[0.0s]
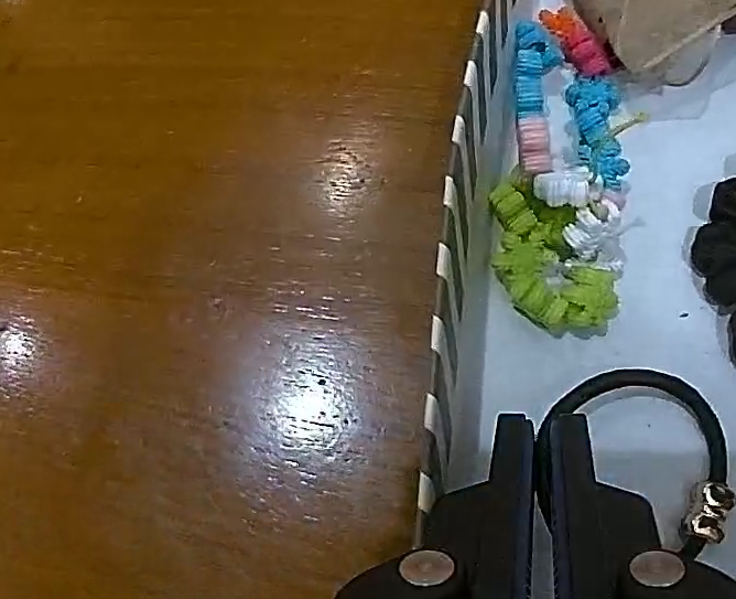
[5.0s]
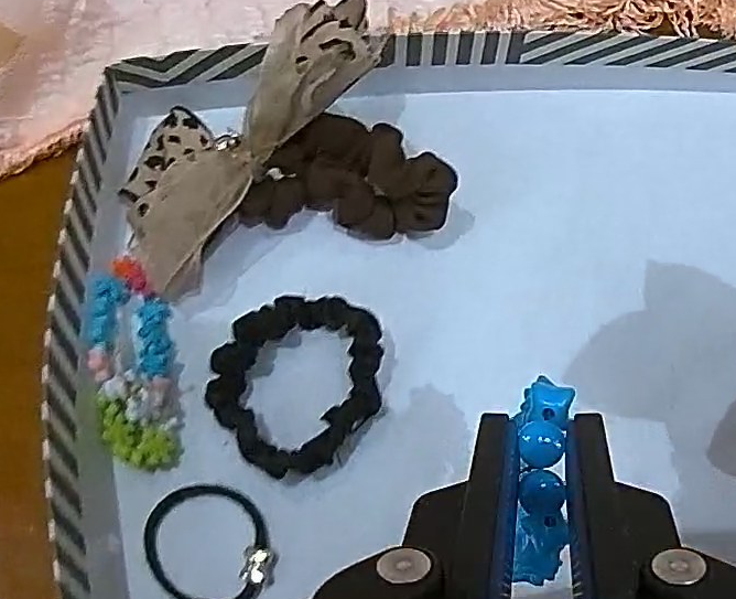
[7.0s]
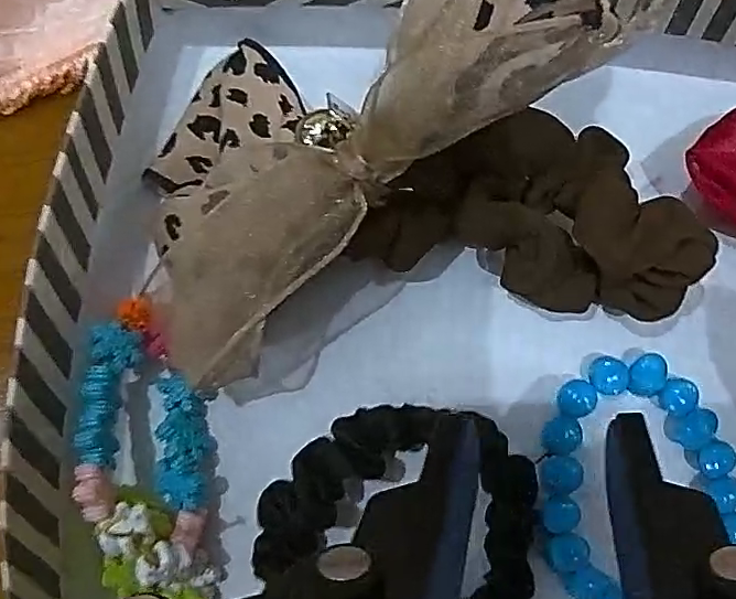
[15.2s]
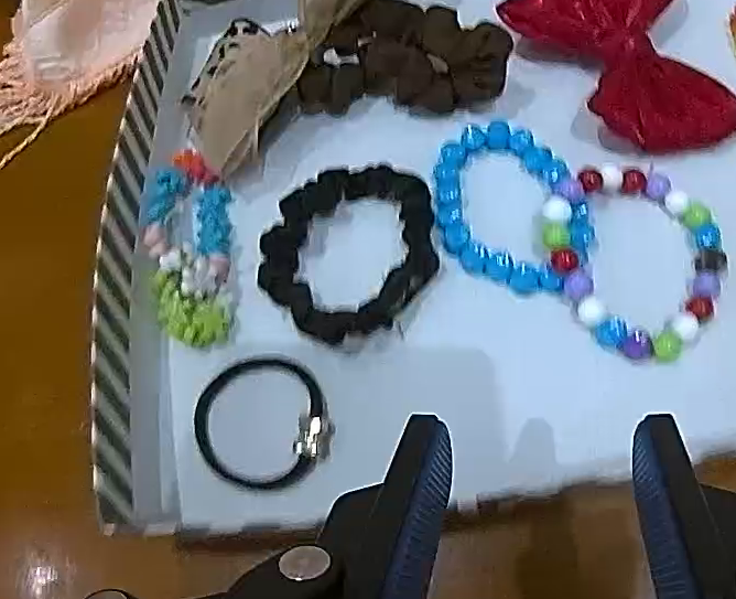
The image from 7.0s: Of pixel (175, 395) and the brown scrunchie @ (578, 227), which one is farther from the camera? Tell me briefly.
The farther one is pixel (175, 395).
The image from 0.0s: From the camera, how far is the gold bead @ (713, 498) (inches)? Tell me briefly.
It's about 5 in away.
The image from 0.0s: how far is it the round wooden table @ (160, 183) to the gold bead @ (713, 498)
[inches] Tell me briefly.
Somewhere around 6 in.
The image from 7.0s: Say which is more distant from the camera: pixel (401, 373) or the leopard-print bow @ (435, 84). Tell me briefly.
Pixel (401, 373) lies farther out.
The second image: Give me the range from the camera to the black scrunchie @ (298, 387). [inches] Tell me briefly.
10 in from the camera.
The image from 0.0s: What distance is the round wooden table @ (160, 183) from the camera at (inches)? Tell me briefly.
That's 7 in.
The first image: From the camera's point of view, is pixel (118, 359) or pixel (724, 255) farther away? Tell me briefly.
Pixel (118, 359), it's more distant.
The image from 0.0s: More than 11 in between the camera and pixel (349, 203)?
no
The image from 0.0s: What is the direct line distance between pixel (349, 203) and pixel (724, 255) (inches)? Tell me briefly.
About 3 in.
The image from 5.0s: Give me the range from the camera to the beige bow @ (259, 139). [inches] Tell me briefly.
9 in.
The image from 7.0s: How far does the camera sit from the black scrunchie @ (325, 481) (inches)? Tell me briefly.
Around 6 in.
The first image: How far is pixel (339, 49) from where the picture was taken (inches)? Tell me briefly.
7 in, roughly.
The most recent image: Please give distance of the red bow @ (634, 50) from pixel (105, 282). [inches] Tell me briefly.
That's roughly 8 in.
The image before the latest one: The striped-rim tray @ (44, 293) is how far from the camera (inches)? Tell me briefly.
I'd estimate 5 in.
